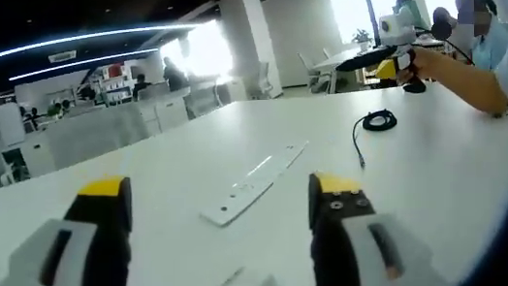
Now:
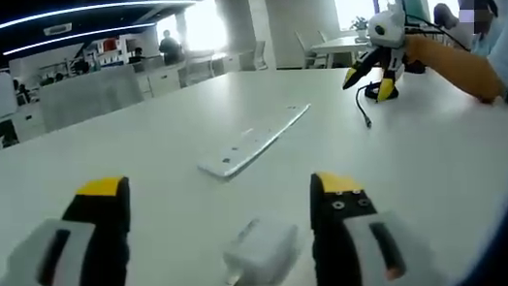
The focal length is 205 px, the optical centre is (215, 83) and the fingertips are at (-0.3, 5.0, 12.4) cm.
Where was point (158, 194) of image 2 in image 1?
[163, 239]
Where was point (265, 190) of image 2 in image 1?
[257, 237]
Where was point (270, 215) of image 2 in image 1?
[257, 265]
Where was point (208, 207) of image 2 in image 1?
[207, 252]
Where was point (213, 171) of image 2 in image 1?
[213, 218]
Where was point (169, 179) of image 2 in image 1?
[173, 225]
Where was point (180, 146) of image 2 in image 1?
[184, 192]
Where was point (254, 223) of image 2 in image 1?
[240, 271]
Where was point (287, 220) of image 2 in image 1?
[269, 268]
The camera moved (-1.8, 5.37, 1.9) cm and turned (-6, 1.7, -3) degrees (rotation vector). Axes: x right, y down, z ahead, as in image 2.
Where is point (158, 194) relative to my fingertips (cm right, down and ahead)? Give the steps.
Match in image 1: (163, 239)
Lens distortion: too large to triangulate
Estimated depth ≈ 21.8 cm
Right of the camera ≈ -7.0 cm
Down from the camera ≈ 13.6 cm
From the fingertips = (right, down, depth) - fingertips = (-7.0, 13.6, 21.8) - (-0.3, 5.0, 12.4) = (-6.7, 8.6, 9.4) cm
Between the fingers? no
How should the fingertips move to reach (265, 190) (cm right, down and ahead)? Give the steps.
Match in image 1: (257, 237)
Lens distortion: too large to triangulate
Estimated depth ≈ 20.0 cm
Right of the camera ≈ 5.5 cm
Down from the camera ≈ 11.8 cm
From the fingertips = (right, down, depth) - fingertips = (5.5, 11.8, 20.0) - (-0.3, 5.0, 12.4) = (5.8, 6.8, 7.6) cm
Between the fingers? no
